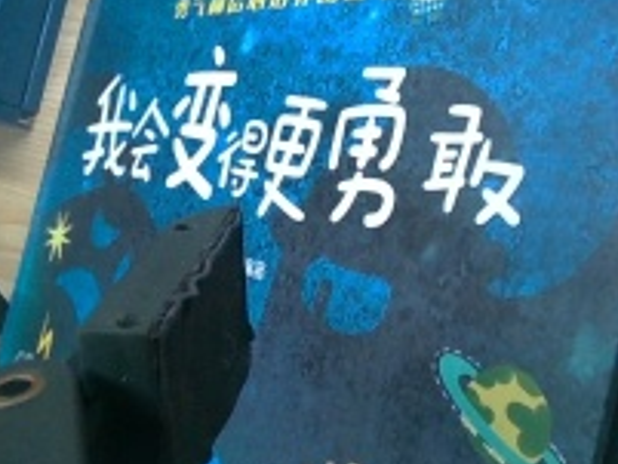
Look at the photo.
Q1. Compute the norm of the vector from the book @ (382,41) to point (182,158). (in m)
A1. 0.073 m

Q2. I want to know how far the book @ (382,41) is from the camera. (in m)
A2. 0.146 m

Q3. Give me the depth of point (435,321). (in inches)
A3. 4.9 in

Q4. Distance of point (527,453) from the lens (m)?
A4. 0.107 m

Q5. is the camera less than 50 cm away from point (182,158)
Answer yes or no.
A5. yes

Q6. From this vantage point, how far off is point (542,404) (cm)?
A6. 10.7 cm

